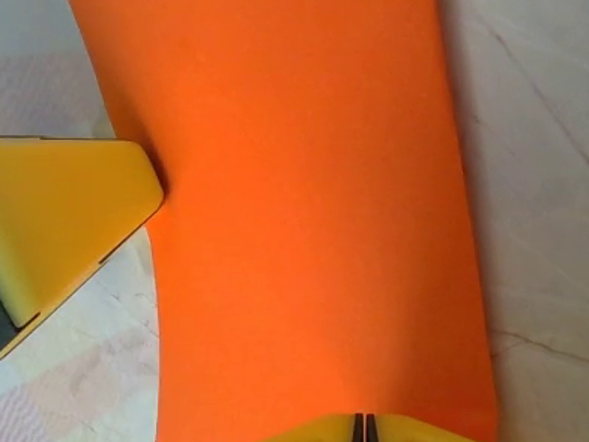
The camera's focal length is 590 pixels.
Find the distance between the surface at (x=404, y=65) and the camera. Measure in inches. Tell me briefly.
It's about 3.0 inches away.
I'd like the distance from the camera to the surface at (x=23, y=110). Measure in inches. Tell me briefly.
Estimated at 7.1 inches.
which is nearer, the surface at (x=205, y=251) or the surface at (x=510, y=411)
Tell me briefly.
That would be the surface at (x=510, y=411).
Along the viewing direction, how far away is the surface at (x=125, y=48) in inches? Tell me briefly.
Around 4.9 inches.
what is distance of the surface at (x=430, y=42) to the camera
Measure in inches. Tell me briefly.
That's 2.8 inches.
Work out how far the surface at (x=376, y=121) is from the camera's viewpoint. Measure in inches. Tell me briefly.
Depth: 3.2 inches.
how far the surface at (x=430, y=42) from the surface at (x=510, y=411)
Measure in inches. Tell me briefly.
About 2.1 inches, straight-line.
